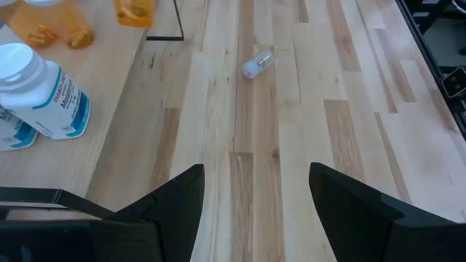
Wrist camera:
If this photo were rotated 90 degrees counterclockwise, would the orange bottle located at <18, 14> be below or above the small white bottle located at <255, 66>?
below
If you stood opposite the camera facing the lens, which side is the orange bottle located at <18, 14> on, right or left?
right
